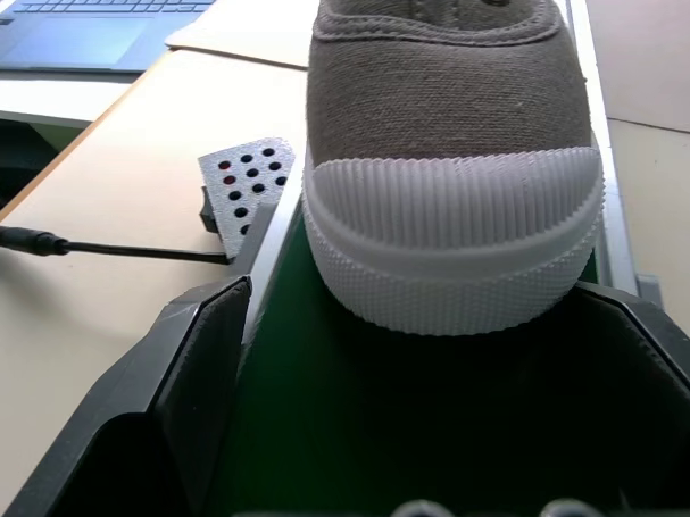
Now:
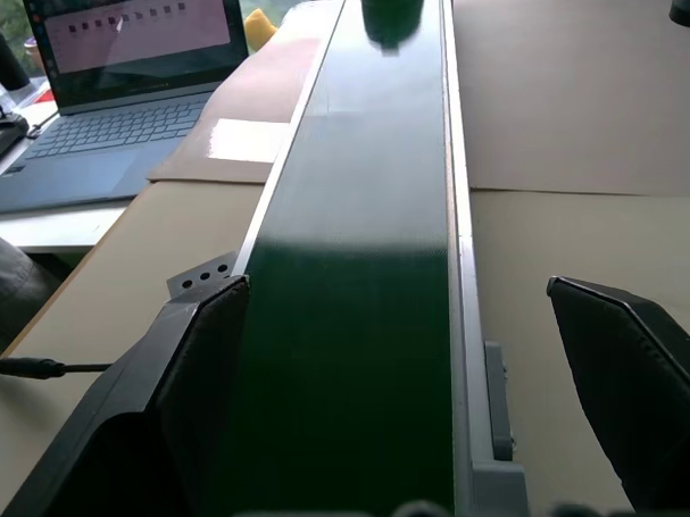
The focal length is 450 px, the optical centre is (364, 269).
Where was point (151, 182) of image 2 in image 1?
[171, 49]
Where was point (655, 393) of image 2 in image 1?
on the gripper
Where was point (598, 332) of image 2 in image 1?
on the gripper
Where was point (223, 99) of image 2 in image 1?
out of view
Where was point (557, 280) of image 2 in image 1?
on the gripper
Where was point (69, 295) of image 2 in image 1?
[71, 167]
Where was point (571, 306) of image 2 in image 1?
on the gripper
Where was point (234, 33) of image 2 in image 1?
out of view
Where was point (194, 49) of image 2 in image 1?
out of view
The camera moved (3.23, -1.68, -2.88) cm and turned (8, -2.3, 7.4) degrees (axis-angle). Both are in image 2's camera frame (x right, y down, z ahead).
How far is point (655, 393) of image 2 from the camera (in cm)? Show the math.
In image 1: it moves with the camera, so can't triangulate
Depth ~ 6.7 cm
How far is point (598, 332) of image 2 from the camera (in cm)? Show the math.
In image 1: it moves with the camera, so can't triangulate
Depth ~ 8.3 cm
